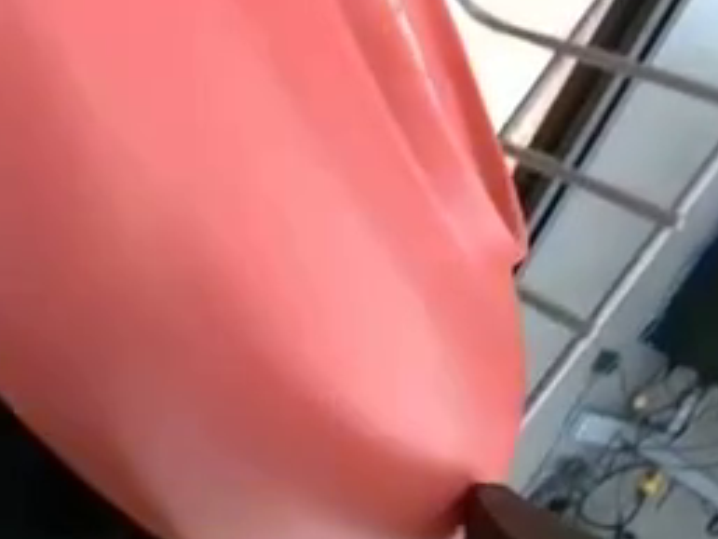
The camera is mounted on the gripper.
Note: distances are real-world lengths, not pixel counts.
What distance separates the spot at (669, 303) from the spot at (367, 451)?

248.6 cm.

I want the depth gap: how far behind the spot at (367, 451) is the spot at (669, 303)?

235.6 cm.

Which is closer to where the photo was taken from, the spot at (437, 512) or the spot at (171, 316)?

The spot at (171, 316).

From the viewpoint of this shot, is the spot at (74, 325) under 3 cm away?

No.

